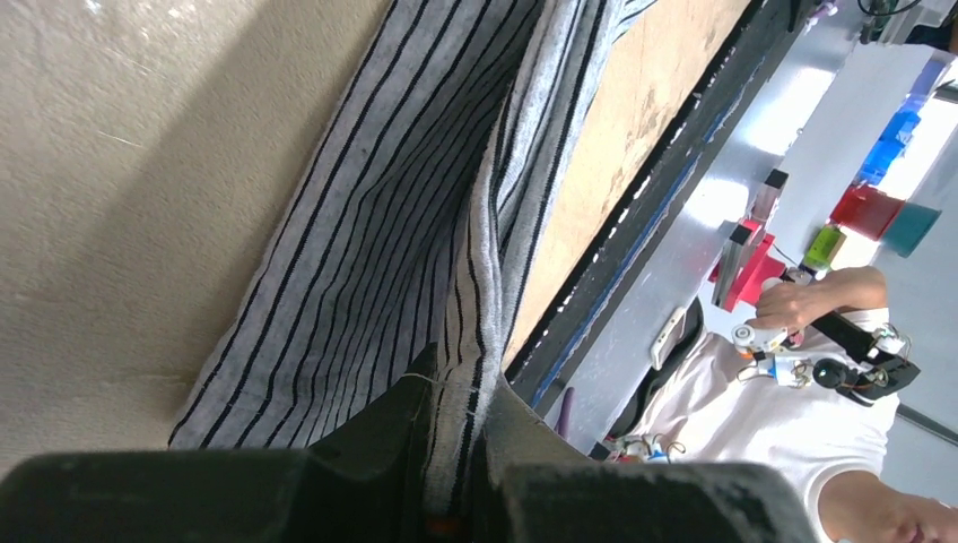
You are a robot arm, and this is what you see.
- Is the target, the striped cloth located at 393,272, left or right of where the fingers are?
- Left for the striped cloth located at 393,272.
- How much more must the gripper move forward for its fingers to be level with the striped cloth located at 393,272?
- Around 18 millimeters forward.
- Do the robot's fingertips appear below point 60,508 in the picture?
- No.
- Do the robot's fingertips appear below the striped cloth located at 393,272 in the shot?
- Yes.
